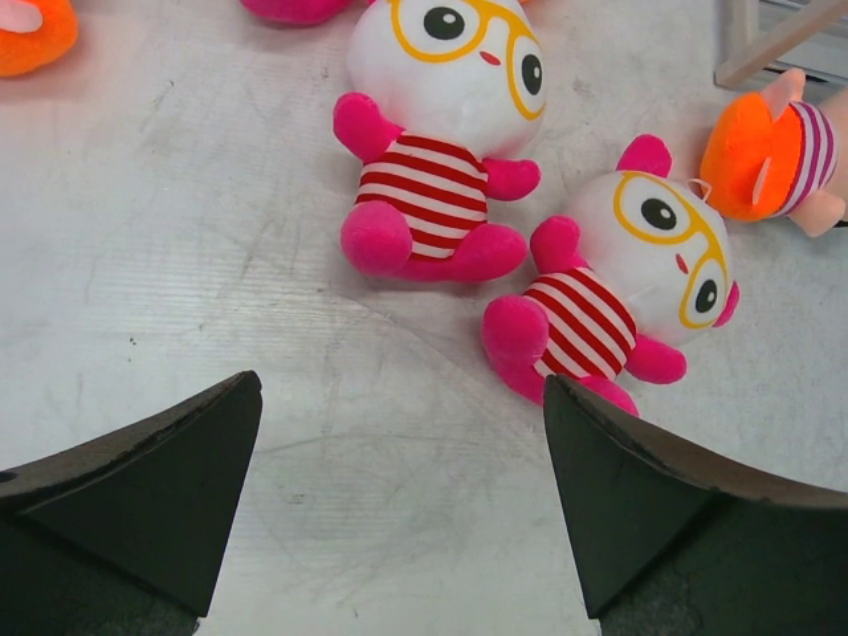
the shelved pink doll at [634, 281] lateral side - right
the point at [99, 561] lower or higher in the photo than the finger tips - lower
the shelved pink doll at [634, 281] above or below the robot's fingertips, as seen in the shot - above
